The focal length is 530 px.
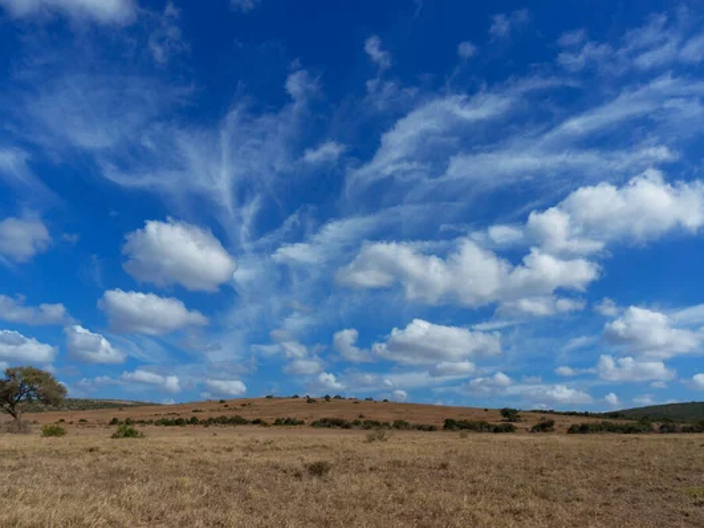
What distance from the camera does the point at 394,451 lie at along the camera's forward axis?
86.6 ft

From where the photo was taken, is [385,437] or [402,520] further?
[385,437]

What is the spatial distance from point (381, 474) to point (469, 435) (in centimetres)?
2758

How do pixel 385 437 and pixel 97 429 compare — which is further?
pixel 97 429

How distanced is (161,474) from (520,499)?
1135 cm

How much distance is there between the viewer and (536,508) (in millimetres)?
12635

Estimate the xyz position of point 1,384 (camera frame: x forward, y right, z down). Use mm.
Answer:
(47687, -31381, 10833)

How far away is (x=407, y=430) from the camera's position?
52.6 meters

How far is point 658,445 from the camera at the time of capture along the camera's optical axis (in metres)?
31.6

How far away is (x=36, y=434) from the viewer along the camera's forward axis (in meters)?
38.5

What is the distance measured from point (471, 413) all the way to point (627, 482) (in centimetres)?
6209

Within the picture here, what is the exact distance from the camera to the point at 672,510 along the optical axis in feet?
42.8

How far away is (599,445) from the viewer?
32.1 m

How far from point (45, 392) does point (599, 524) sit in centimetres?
5137

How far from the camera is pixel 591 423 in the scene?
57.9m

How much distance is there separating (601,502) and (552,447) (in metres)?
17.5

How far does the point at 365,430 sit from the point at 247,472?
35.4m

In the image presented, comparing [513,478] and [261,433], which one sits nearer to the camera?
[513,478]

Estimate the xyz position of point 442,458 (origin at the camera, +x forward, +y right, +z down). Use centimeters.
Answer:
(2356, 402, 869)

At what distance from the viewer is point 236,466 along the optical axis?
2022 centimetres

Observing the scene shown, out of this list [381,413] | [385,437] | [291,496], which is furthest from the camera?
[381,413]

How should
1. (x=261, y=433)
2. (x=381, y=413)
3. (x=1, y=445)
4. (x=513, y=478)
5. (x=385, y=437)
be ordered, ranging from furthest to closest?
(x=381, y=413) → (x=261, y=433) → (x=385, y=437) → (x=1, y=445) → (x=513, y=478)

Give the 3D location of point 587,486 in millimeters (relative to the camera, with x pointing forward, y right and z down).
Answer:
(16333, 7306, 6897)
